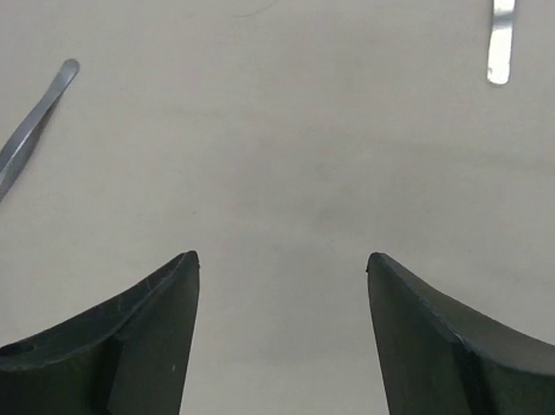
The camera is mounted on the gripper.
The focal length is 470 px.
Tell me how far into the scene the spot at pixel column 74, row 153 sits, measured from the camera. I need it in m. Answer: 0.303 m
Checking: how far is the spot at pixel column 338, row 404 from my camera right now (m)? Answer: 0.267 m
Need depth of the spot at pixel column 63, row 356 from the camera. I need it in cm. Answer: 6.9 cm
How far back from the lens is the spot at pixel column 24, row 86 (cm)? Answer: 30.9 cm
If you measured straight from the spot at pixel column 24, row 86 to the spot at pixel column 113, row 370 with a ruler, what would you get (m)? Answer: 0.290 m
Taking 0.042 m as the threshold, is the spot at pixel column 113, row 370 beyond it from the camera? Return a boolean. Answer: true
